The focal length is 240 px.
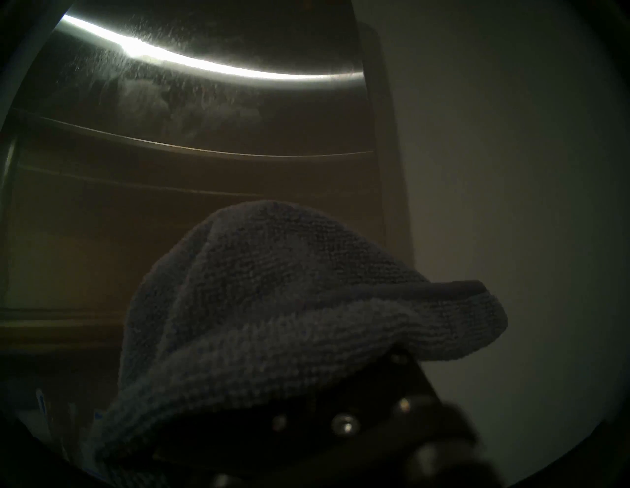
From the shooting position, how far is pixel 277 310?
0.212ft

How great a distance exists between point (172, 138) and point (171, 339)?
116mm

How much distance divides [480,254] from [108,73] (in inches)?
13.35

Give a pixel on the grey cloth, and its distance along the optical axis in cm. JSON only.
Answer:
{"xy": [290, 296], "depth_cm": 6.7}

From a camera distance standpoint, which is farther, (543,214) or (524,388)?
(543,214)

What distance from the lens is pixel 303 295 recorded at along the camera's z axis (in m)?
0.07

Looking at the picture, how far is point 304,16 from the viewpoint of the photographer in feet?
0.51

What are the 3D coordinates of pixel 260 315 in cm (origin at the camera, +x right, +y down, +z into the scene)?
(-1.4, 2.0, 6.4)

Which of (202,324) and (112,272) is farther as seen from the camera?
(112,272)

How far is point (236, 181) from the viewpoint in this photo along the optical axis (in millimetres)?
130

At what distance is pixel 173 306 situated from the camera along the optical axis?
0.230ft

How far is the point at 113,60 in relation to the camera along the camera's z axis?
0.13 meters

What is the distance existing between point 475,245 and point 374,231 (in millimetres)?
144

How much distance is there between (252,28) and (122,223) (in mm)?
156

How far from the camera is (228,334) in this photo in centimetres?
6.0

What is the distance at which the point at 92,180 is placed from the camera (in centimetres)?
11.7

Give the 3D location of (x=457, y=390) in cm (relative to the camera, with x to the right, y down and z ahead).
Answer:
(13.3, 13.5, 19.2)

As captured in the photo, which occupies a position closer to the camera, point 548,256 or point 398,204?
point 398,204
